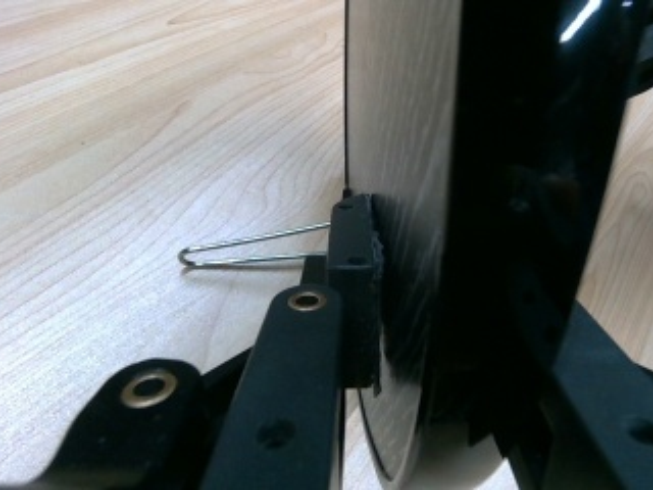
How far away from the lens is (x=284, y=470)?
48 mm

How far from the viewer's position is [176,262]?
0.198 m

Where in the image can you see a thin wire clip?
[245,250]

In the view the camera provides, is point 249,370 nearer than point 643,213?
Yes

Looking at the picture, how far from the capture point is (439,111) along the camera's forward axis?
2.09 inches

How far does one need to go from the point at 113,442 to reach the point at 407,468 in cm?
5.0

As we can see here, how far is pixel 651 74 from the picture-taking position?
121 mm

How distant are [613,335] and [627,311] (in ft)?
0.075

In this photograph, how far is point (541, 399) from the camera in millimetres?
61

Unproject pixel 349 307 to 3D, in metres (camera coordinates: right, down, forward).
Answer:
(0.005, 0.012, 0.086)

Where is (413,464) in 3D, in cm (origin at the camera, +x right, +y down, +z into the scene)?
(1.5, 3.9, 7.6)

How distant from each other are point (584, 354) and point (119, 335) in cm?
16.6

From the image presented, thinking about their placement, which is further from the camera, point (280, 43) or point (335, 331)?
point (280, 43)

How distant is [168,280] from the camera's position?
0.634 ft

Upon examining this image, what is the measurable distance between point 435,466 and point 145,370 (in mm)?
50

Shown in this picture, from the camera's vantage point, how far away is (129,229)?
0.203 m

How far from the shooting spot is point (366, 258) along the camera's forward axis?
0.088 metres

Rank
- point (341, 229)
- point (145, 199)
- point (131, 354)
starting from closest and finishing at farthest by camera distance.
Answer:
point (341, 229), point (131, 354), point (145, 199)
